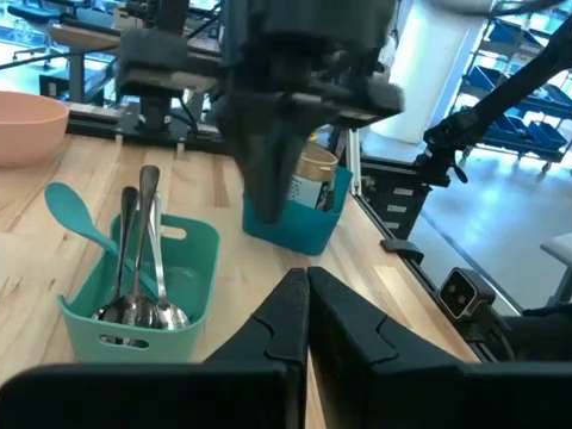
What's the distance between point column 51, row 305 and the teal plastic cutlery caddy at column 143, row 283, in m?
Straight line: 0.078 metres.
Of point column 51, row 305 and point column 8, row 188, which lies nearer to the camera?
Should be point column 51, row 305.
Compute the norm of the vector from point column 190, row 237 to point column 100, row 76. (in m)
Approximately 2.570 metres.
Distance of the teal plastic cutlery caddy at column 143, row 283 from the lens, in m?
Looks like 0.343 metres.
